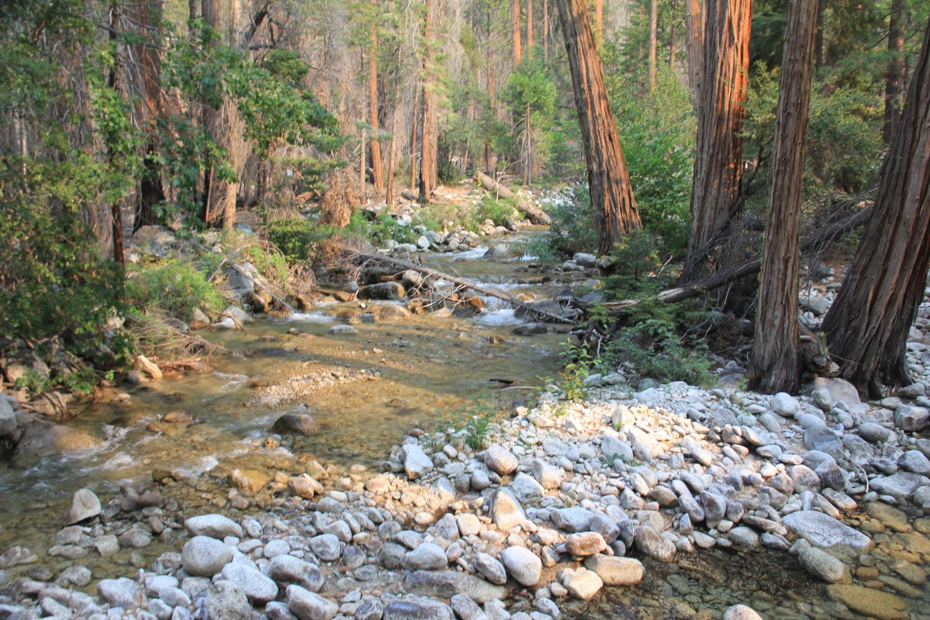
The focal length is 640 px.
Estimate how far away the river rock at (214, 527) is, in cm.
405.1
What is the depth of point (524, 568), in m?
3.699
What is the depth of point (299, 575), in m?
3.592
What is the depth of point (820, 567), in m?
3.766
